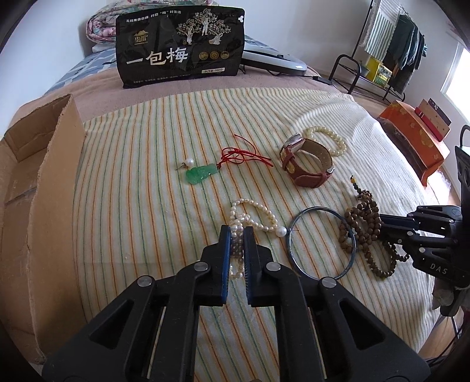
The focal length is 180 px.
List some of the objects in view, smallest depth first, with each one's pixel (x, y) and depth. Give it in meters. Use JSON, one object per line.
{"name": "dark metal bangle", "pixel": [293, 263], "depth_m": 0.124}
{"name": "pearl necklace", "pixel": [237, 221], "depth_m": 0.137}
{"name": "green jade pendant", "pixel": [195, 175], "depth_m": 0.158}
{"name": "brown leather wristwatch", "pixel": [300, 177], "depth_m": 0.159}
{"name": "pearl earring", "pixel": [189, 163], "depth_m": 0.162}
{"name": "pearl necklace", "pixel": [309, 132], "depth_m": 0.220}

